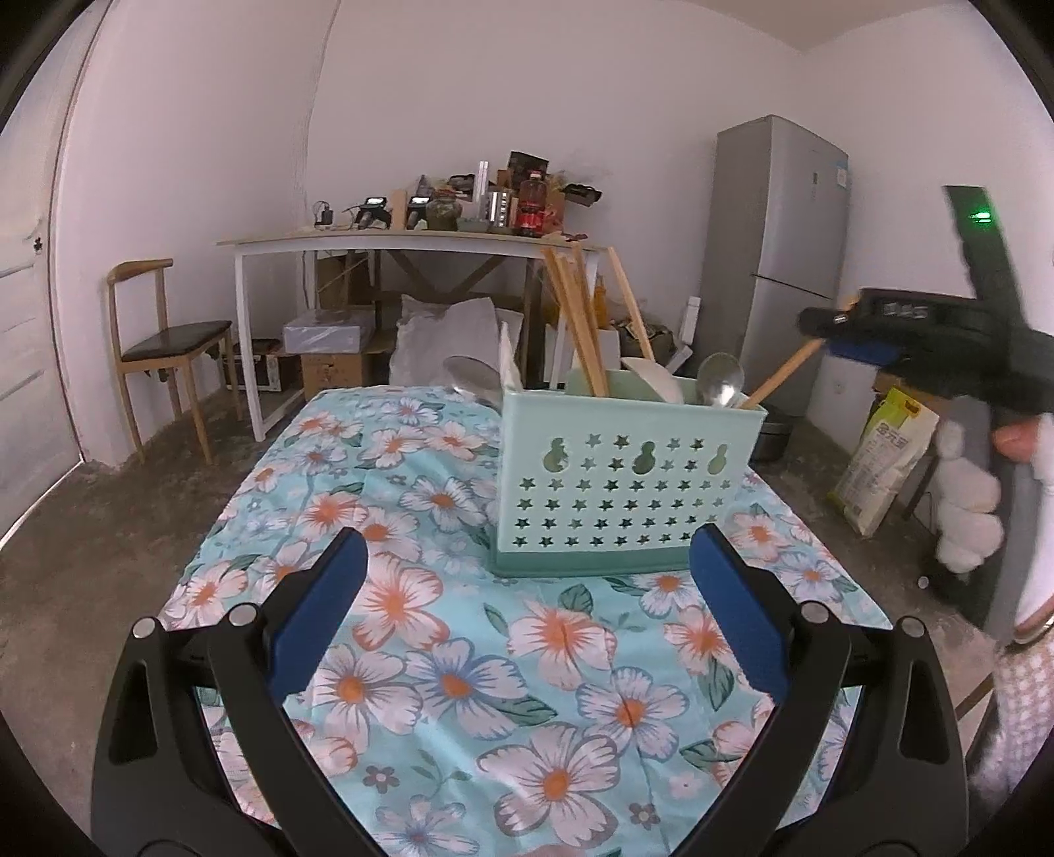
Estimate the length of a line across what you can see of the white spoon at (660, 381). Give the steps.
Real span ≈ 4.6 cm
Endpoints: (633, 357), (684, 403)
Span in the image = √((684 − 633)² + (403 − 357)²) = 69 px
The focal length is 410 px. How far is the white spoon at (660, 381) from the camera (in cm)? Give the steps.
Distance from the camera = focal length × real span / span in the image = 410 × 4.6 / 69 = 27.3 cm
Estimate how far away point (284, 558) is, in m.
0.235
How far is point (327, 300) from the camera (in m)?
1.730
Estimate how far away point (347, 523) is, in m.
0.282
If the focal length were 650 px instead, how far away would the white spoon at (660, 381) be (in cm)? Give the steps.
Distance from the camera = focal length × real span / span in the image = 650 × 4.6 / 69 = 43.3 cm
